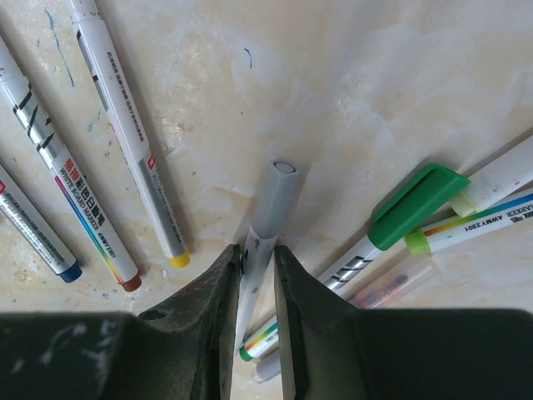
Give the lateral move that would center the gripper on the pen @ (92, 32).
51 mm left
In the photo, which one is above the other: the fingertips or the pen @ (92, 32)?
the pen @ (92, 32)
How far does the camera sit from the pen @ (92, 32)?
101 mm
